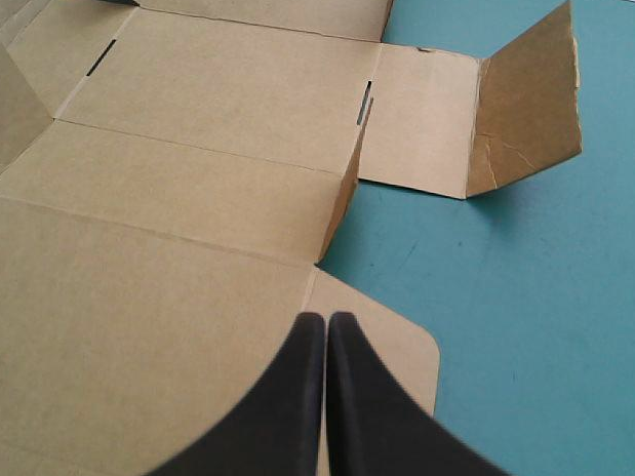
Question: What depth would a depth sensor at the camera report for pixel (x=87, y=160)? Reply in plain English.
Answer: About 17.5 inches from the camera.

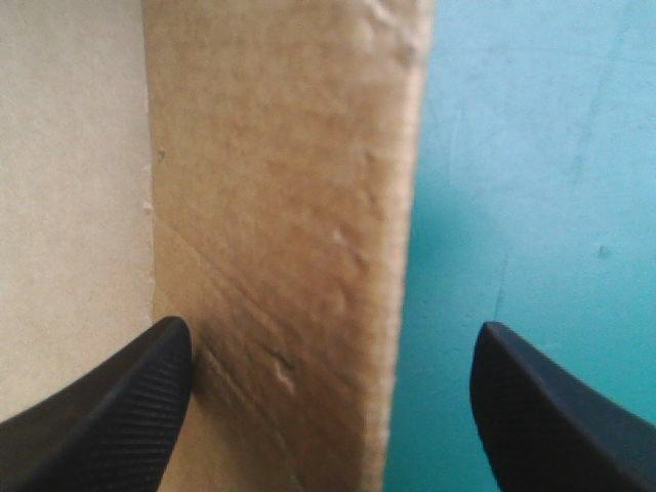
Question: What depth would a depth sensor at the camera report for pixel (x=59, y=342)? Reply in plain English.
Answer: About 7.1 inches from the camera.

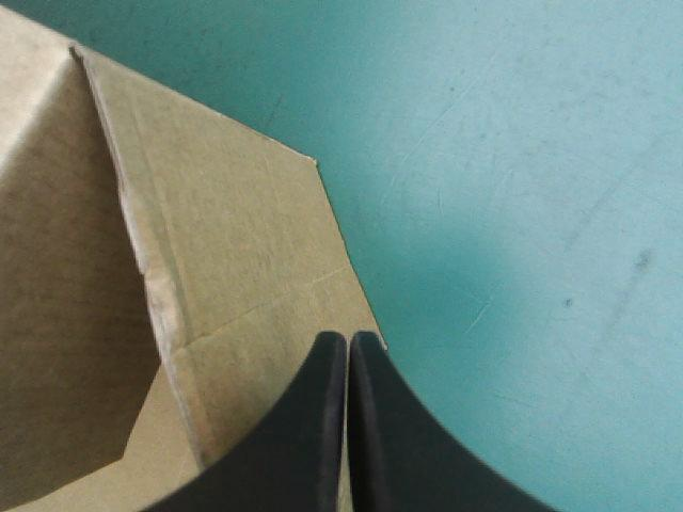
Question: What depth would a depth sensor at the camera report for pixel (x=543, y=220)? Reply in plain English.
Answer: About 9.8 inches from the camera.

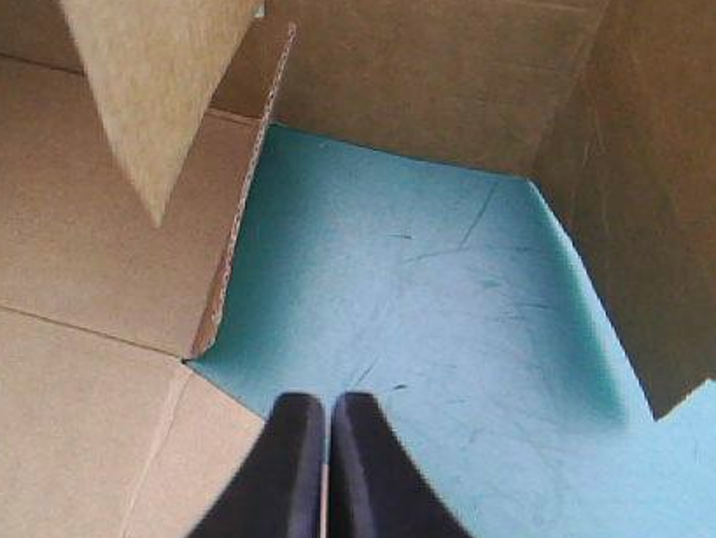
Question: What depth would a depth sensor at the camera report for pixel (x=517, y=393)? Reply in plain English.
Answer: About 12.3 inches from the camera.

